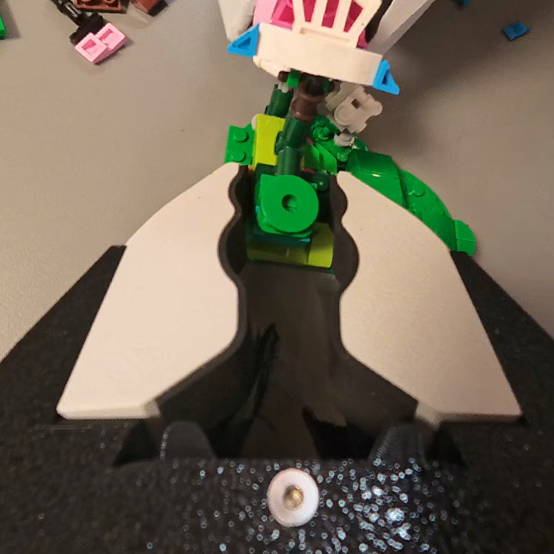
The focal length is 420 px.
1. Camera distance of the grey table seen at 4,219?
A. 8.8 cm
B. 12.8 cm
B
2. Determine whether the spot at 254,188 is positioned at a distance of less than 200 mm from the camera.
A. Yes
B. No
A
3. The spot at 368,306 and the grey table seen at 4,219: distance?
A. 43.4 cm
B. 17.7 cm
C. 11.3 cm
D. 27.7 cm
C
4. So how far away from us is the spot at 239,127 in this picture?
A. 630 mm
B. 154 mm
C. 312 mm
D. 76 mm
B
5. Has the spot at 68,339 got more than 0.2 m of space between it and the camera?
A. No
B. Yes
A
